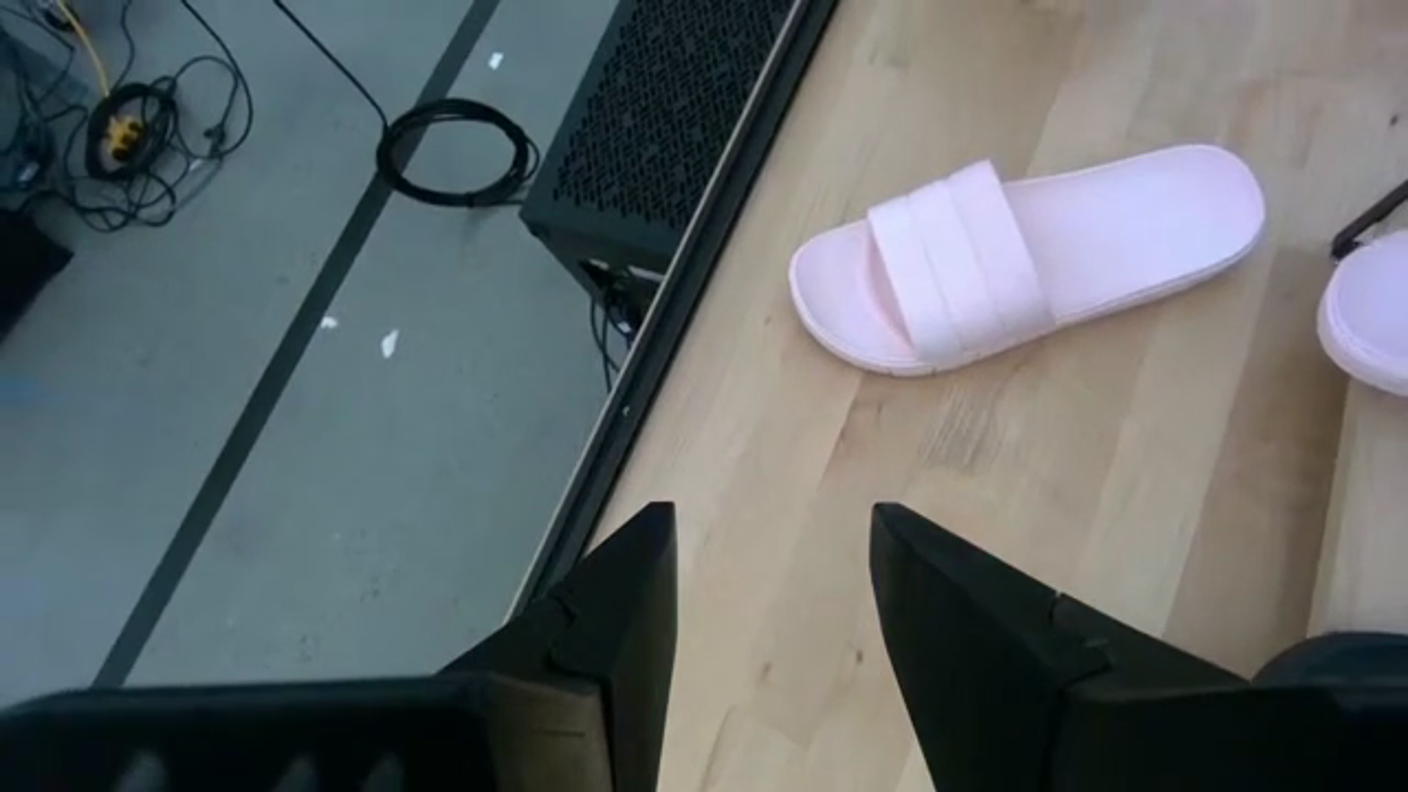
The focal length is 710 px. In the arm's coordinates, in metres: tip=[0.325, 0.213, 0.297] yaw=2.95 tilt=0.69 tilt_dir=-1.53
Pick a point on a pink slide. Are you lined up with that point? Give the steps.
Pink slide: pixel (980, 262)
Going straight down, the gripper lands at: (834, 609)
Gap right in the image ≈ 0.085 m
Gap up in the image ≈ 0.167 m
Image right, in the arm's axes = (cos(yaw), sin(yaw)) = (cos(2.95), sin(2.95)) = (-0.982, 0.190)
Image up, in the arm's axes = (-sin(yaw), cos(yaw)) = (-0.190, -0.982)
Move = gap right × image right + gap up × image up = 0.085 × (-0.982, 0.190) + 0.167 × (-0.190, -0.982) = (-0.115, -0.148) m
Target = tip + move = (0.325, 0.213) + (-0.115, -0.148) = (0.210, 0.065) m
Length of the move = √((-0.115)² + (-0.148)²) = 0.187 m
Lined up (within 0.02 m)? 0.187 ≥ 0.02, so no
